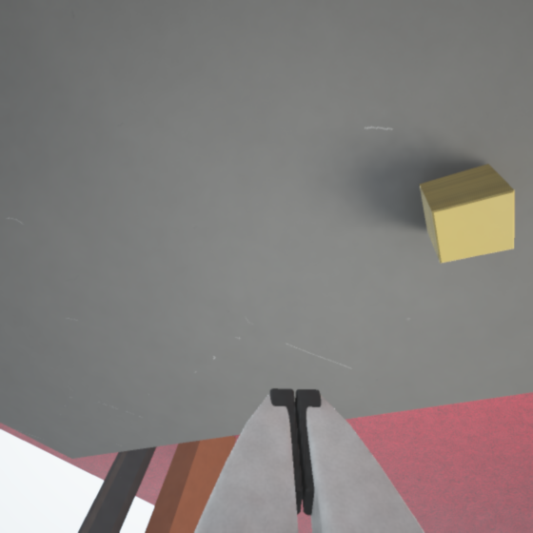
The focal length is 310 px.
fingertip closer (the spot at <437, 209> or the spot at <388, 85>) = The spot at <437, 209>.
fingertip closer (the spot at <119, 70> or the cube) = The cube.
